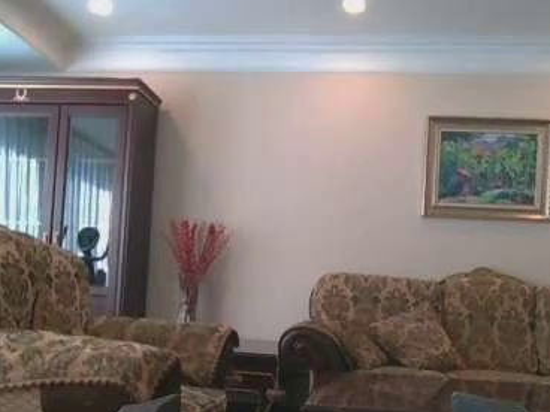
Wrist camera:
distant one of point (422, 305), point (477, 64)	Point (477, 64).
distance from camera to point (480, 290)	10.9 feet.
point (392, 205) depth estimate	12.3 feet.
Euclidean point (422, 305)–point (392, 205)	2.4 feet.
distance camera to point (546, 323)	10.5 feet.
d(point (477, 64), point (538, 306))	5.2 feet.
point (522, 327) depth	10.6 feet.
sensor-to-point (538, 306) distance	10.7 feet.
